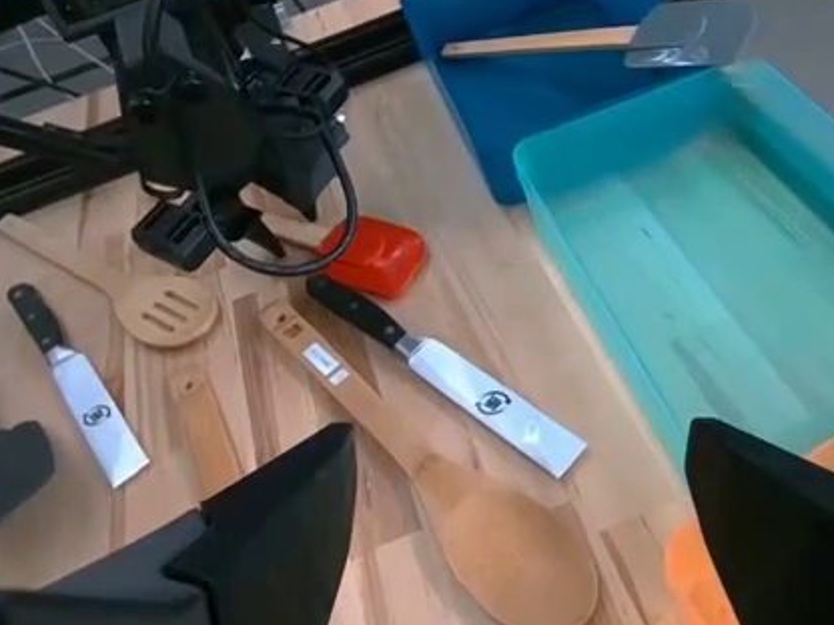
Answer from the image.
- If this photo were flipped horizontally, which side of the steel knife near (542,439) would the black-handled knife near (335,295) appear on, left or right?
= right
- If one person said the black-handled knife near (335,295) is left of the steel knife near (542,439) and another said the steel knife near (542,439) is left of the black-handled knife near (335,295), which claim would be wrong, the first claim or the second claim?
= the second claim
- If pixel rows were numbered from the bottom of the photo upward, which of the steel knife near (542,439) or the black-handled knife near (335,295) would sit on a higher-numbered row?
= the black-handled knife
